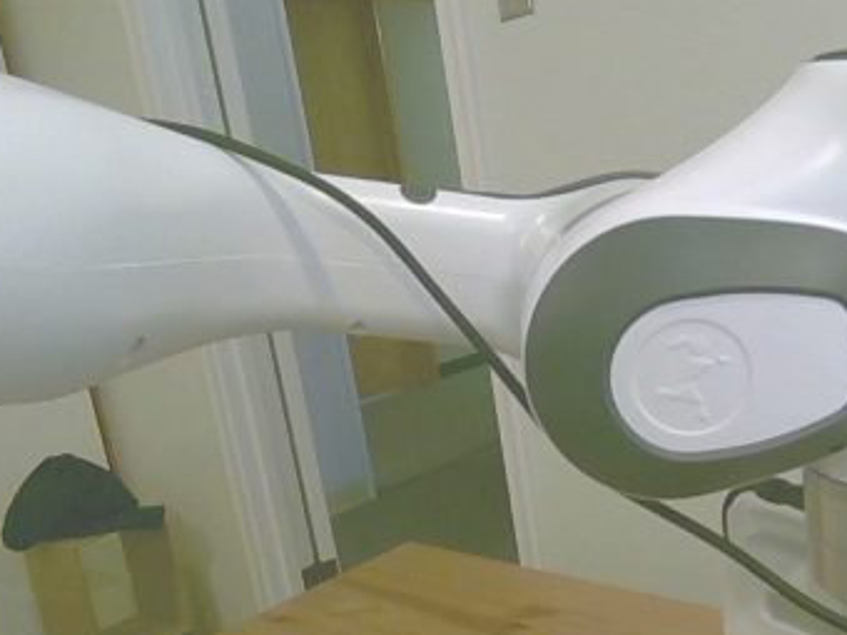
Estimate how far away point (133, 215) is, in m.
0.301
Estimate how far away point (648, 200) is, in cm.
28.7
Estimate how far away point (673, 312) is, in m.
0.269
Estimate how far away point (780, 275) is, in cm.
26.6
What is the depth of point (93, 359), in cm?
30.8
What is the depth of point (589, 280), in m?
0.275
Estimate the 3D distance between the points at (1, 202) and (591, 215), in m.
0.166
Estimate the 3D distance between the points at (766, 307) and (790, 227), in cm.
2.6
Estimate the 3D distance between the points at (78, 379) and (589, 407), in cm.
16.5
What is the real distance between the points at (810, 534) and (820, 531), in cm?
1.1
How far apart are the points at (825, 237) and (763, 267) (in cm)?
2.2
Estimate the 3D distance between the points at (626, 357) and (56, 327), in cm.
16.8
